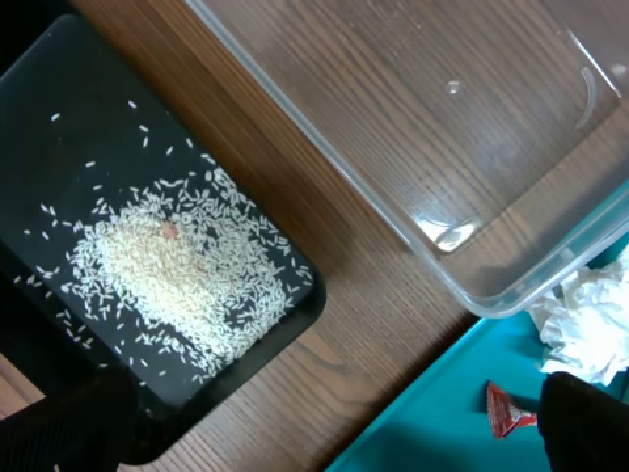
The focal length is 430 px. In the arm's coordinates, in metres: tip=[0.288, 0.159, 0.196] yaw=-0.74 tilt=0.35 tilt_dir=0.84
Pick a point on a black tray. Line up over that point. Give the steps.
Black tray: pixel (4, 165)
Where the gripper would land: (338, 254)
Error right in the picture ≈ -0.230 m
Error up in the picture ≈ 0.059 m
Picture right, in the arm's axes = (cos(yaw), sin(yaw)) = (cos(-0.74), sin(-0.74)) = (0.738, -0.674)
Picture up, in the arm's axes = (-sin(yaw), cos(yaw)) = (0.674, 0.738)
Move = error right × picture right + error up × picture up = -0.230 × (0.738, -0.674) + 0.059 × (0.674, 0.738) = (-0.130, 0.199) m
Target = tip + move = (0.288, 0.159) + (-0.130, 0.199) = (0.158, 0.358) m
Distance to move = √((-0.130)² + 0.199²) = 0.238 m
Lined up before the move (within 0.02 m)? 0.238 ≥ 0.02, so no
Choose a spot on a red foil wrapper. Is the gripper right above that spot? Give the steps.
Red foil wrapper: pixel (511, 418)
Where the gripper would land: (338, 254)
Error right in the picture ≈ 0.116 m
Error up in the picture ≈ -0.104 m
Picture right, in the arm's axes = (cos(yaw), sin(yaw)) = (cos(-0.74), sin(-0.74)) = (0.738, -0.674)
Picture up, in the arm's axes = (-sin(yaw), cos(yaw)) = (0.674, 0.738)
Move = error right × picture right + error up × picture up = 0.116 × (0.738, -0.674) + (-0.104) × (0.674, 0.738) = (0.016, -0.155) m
Target = tip + move = (0.288, 0.159) + (0.016, -0.155) = (0.304, 0.004) m
Distance to move = √(0.016² + (-0.155)²) = 0.156 m
Lined up (within 0.02 m)? 0.156 ≥ 0.02, so no
